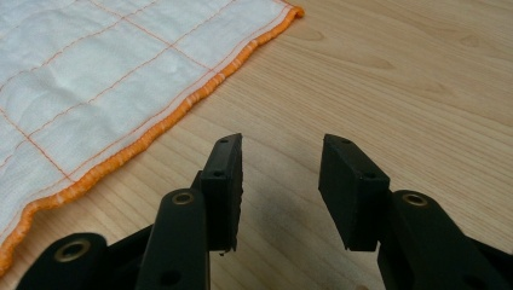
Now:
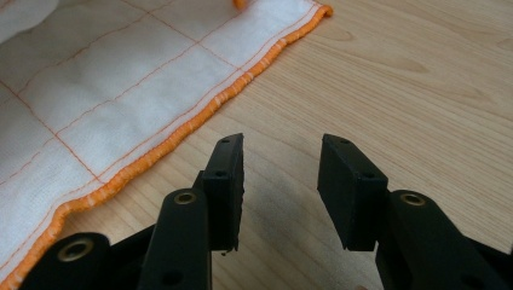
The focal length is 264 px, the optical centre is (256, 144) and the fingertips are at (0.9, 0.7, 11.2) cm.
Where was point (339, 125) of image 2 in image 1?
[307, 121]
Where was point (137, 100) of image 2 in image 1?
[110, 103]
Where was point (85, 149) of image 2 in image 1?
[56, 149]
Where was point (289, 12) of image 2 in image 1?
[261, 14]
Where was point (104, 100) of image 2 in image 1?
[77, 103]
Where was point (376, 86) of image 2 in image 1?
[345, 83]
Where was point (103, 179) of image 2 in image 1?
[73, 178]
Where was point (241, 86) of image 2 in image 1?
[213, 86]
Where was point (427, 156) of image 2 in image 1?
[391, 148]
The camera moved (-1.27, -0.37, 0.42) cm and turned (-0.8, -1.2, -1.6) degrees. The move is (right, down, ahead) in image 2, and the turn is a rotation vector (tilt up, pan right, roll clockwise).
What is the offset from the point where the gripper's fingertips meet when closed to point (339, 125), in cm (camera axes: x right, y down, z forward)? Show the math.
Match in image 1: (307, 121)
Lens distortion: small
With the camera's turn undone = (307, 121) rotated by (0.8, 1.2, 1.6) degrees = (314, 119)
Disparity in x = 314 - 339 = -25 px
Pixels from centre = 314 - 256 = 58 px
Depth = (focal length * move right - pixels from centre * move ahead) / disparity = (264 * (-1.27) - 58 * 0.42) / (-25) = (-335.28 - 24.36) / (-25) = -359.64 / (-25) = 14.4 cm
Right of the camera = (x - centre x) * depth / focal length = (339 - 256) * 14.4 / 264 = 4.5 cm
Down from the camera = (y - centre y) * depth / focal length = (125 - 144) * 14.4 / 264 = -1.0 cm
Offset = (right, down, depth) - fingertips = (4.5, -1.0, 14.4) - (0.9, 0.7, 11.2) = (3.6, -1.7, 3.2) cm
Is that point where the fingertips would close? no
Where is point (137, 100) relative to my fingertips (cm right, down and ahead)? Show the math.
Match in image 1: (110, 103)
Lens distortion: small
With the camera's turn undone = (110, 103) rotated by (0.8, 1.2, 1.6) degrees = (118, 96)
Disparity in x = 118 - 137 = -19 px
Pixels from centre = 118 - 256 = -138 px
Depth = (focal length * move right - pixels from centre * move ahead) / disparity = (264 * (-1.27) - (-138) * 0.42) / (-19) = (-335.28 - (-57.96)) / (-19) = -277.32 / (-19) = 14.6 cm
Right of the camera = (x - centre x) * depth / focal length = (137 - 256) * 14.6 / 264 = -6.6 cm
Down from the camera = (y - centre y) * depth / focal length = (100 - 144) * 14.6 / 264 = -2.4 cm
Offset = (right, down, depth) - fingertips = (-6.6, -2.4, 14.6) - (0.9, 0.7, 11.2) = (-7.5, -3.1, 3.4) cm
Is that point where the fingertips would close? no
